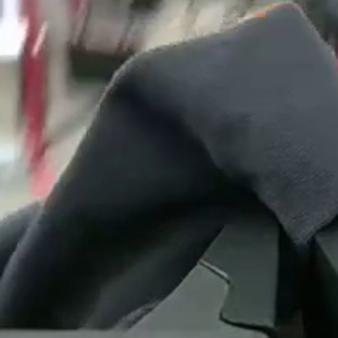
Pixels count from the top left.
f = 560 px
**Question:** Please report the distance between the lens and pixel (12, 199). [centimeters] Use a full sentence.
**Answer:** Pixel (12, 199) sits 282.0 centimeters from the camera.

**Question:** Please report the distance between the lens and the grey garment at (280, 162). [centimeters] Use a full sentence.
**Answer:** The grey garment at (280, 162) sits 9.3 centimeters from the camera.

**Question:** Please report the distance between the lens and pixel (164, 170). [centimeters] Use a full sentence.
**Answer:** Pixel (164, 170) sits 10.8 centimeters from the camera.

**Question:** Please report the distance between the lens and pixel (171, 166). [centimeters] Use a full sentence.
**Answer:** Pixel (171, 166) sits 10.7 centimeters from the camera.

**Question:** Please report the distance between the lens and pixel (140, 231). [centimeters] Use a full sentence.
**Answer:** Pixel (140, 231) sits 11.3 centimeters from the camera.

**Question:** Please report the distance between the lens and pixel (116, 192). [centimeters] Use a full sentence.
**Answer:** Pixel (116, 192) sits 11.0 centimeters from the camera.

